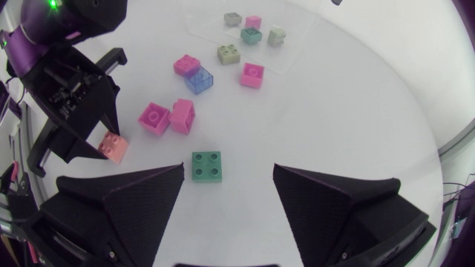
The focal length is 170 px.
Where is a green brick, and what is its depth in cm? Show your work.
Pixel: (206, 165)
Edge pixels: (206, 151), (206, 182)
Apparent size = 182 - 151 = 31 px
Physical size ≈ 3.3 cm
Depth = focal length · physical size / apparent size = 170 · 3.3 / 31 = 18.1 cm
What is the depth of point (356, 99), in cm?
26.8
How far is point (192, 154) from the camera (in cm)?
17.9
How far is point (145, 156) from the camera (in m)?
0.190
